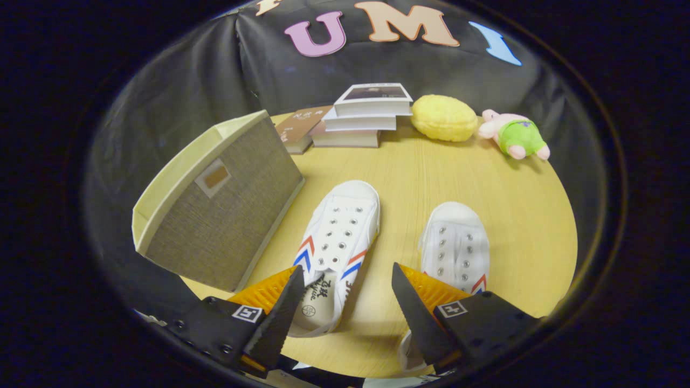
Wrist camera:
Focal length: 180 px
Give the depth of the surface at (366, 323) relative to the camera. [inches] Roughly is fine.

Around 6 inches.

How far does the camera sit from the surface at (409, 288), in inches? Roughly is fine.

Around 4 inches.

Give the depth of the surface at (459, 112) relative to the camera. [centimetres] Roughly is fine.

Around 29 centimetres.

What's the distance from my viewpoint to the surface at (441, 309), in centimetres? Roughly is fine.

Around 6 centimetres.

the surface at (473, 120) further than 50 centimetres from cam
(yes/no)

No.

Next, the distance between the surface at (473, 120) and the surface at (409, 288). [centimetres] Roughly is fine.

Around 41 centimetres.

